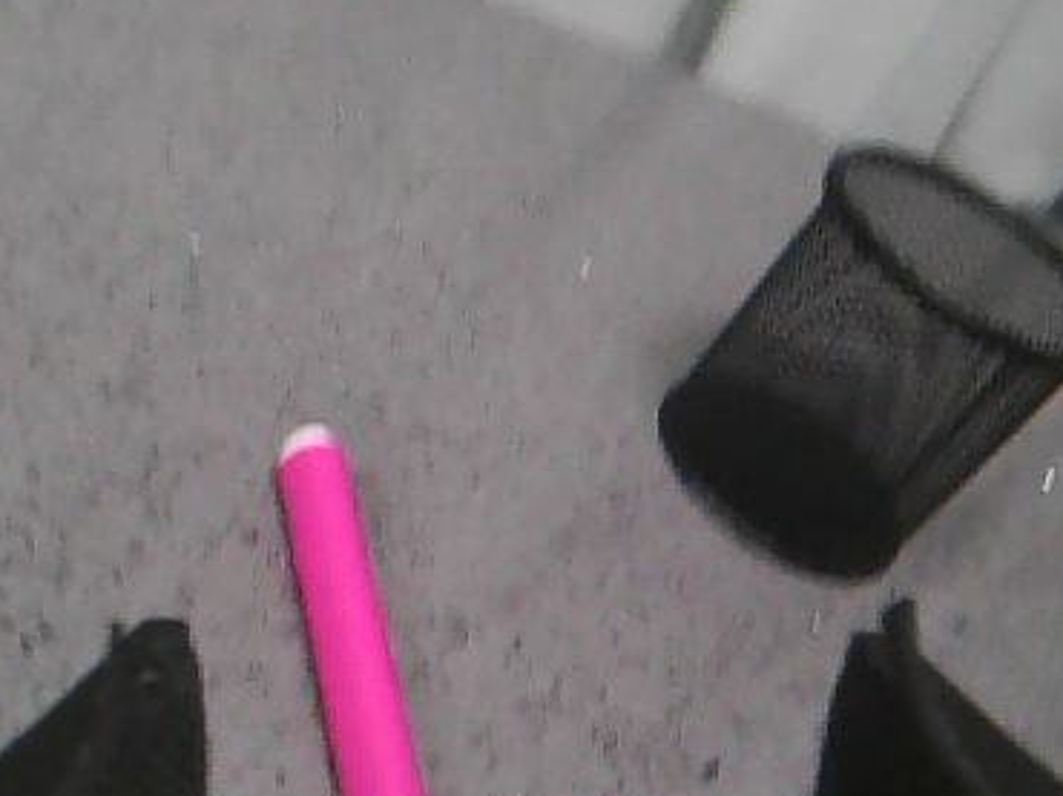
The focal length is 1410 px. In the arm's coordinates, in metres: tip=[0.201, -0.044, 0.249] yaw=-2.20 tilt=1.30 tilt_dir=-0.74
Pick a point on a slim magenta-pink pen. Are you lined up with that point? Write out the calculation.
Slim magenta-pink pen: pixel (360, 757)
Where the gripper would land if it went straight down: below the image
Gap right in the image ≈ 0.028 m
Gap up in the image ≈ 0.094 m
Image right, in the arm's axes = (cos(yaw), sin(yaw)) = (cos(-2.20), sin(-2.20)) = (-0.589, -0.808)
Image up, in the arm's axes = (-sin(yaw), cos(yaw)) = (0.808, -0.589)
Move = gap right · image right + gap up · image up = 0.028 · (-0.589, -0.808) + 0.094 · (0.808, -0.589) = (0.059, -0.078) m
Target = tip + move = (0.201, -0.044) + (0.059, -0.078) = (0.260, -0.122) m
Distance to move = √(0.059² + (-0.078)²) = 0.098 m
Lined up (within 0.02 m)? 0.098 ≥ 0.02, so no
